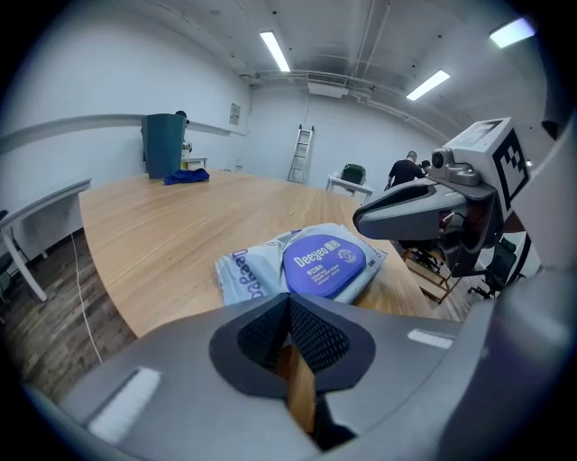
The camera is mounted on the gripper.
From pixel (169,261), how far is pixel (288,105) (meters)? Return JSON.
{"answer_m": 4.59}
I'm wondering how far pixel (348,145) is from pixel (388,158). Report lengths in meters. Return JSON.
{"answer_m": 1.20}
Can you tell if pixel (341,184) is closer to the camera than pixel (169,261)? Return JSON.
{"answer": false}
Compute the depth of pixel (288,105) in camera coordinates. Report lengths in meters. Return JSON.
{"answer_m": 3.12}
